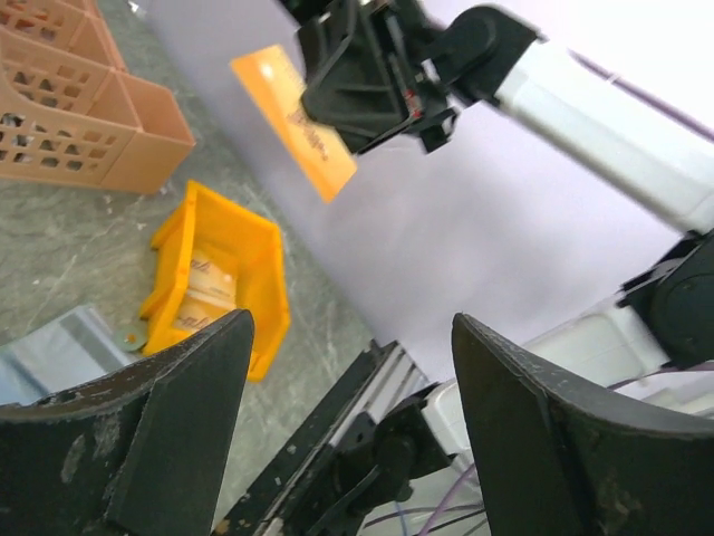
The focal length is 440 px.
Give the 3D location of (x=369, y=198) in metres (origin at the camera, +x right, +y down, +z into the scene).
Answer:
(0.022, -0.114, 0.689)

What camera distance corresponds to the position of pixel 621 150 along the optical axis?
0.306 m

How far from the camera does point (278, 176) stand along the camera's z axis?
739 mm

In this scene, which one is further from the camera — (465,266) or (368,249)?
(368,249)

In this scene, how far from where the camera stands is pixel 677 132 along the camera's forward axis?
0.291 m

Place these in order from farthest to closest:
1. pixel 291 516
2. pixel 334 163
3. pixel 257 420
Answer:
1. pixel 257 420
2. pixel 291 516
3. pixel 334 163

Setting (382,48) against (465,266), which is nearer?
(382,48)

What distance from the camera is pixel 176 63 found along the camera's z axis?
756 mm

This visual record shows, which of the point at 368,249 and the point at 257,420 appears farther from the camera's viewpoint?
the point at 368,249

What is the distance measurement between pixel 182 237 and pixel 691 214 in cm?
39.9

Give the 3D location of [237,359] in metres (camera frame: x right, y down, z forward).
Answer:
(-0.039, 0.029, 0.144)

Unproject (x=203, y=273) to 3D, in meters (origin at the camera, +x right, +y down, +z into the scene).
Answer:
(-0.168, 0.002, 0.481)

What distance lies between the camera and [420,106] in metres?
0.305

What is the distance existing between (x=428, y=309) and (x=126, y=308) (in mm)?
450

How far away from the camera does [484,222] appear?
0.634 metres

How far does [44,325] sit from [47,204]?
12.6 centimetres

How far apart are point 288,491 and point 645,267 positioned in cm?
52.6

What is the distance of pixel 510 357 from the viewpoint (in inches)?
4.23

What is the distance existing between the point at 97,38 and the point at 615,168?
0.506m

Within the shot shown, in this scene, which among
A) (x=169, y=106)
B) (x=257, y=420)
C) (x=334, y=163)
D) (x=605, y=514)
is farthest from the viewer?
(x=169, y=106)

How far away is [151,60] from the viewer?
0.658 meters

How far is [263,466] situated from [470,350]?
35.5 centimetres

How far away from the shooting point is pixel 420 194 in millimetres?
658
